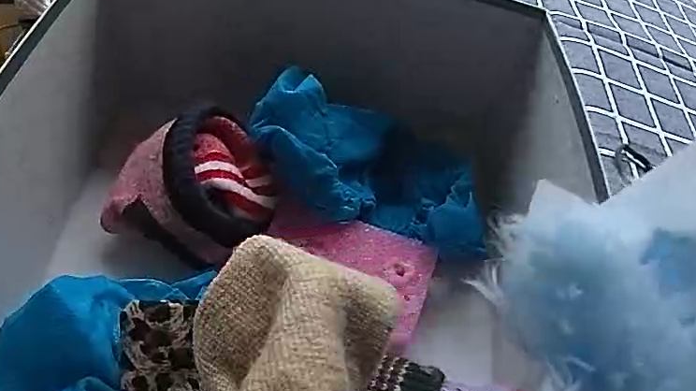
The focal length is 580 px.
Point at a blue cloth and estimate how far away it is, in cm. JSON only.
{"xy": [351, 164], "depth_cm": 23.6}
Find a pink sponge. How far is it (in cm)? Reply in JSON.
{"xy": [367, 248], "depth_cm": 22.9}
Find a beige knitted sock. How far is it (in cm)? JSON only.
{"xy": [289, 328], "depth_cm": 10.0}
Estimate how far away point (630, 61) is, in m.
0.37
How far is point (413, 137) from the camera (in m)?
0.27
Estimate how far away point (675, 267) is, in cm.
8.2
